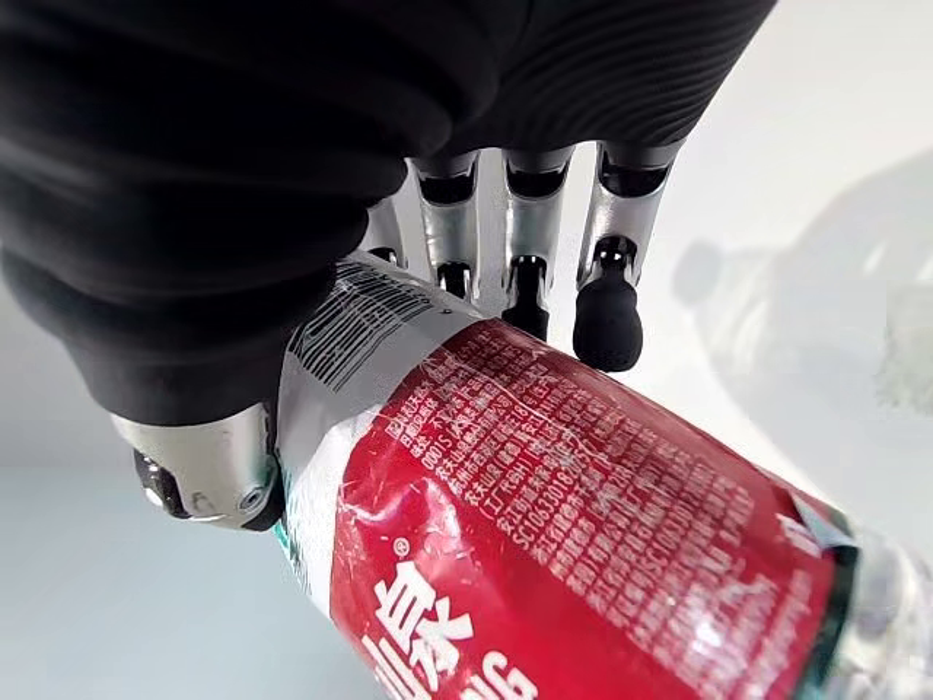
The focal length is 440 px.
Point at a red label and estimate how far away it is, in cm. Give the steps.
Pixel: (548, 538)
Endpoints: (338, 510), (795, 510)
Size in pixels = 795 - 338 = 457 px
True size ≈ 7.1 cm
Depth = focal length * true size / size in pixels = 440 * 7.1 / 457 = 6.8 cm
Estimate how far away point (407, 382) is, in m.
0.08
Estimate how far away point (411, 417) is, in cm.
7.4
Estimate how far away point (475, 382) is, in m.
0.07
